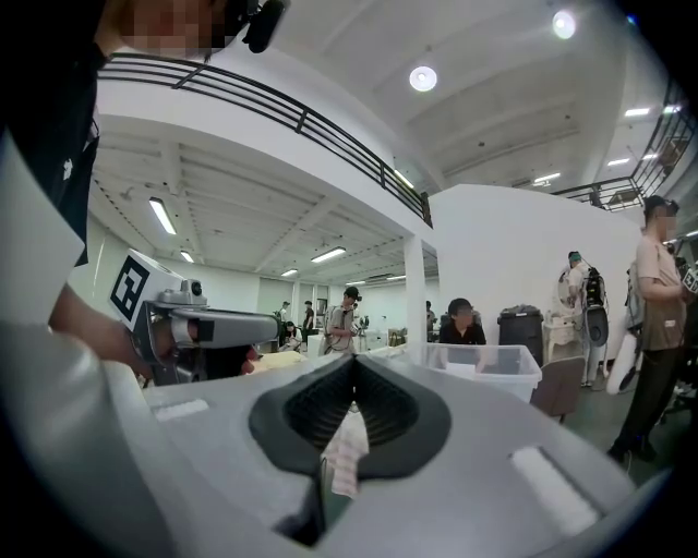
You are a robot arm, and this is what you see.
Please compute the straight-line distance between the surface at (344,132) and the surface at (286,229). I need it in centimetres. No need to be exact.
about 194 centimetres
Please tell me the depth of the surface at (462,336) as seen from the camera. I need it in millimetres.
about 1310 millimetres
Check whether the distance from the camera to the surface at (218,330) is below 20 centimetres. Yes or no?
yes
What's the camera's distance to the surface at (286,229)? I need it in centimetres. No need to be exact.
about 290 centimetres
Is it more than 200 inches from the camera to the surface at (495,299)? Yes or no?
no
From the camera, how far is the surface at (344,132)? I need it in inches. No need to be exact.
about 82 inches
